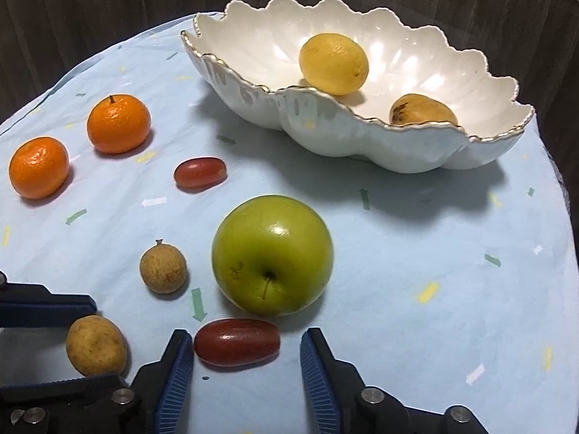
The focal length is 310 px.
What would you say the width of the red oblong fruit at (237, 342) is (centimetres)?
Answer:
about 1.9 cm
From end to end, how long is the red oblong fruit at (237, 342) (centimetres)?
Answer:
about 3.3 cm
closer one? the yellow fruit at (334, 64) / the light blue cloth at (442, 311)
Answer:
the light blue cloth
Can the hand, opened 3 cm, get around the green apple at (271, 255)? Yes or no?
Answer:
no
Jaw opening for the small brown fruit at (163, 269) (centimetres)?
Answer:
about 2.3 cm
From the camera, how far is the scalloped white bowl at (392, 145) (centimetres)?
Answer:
about 13.0 cm
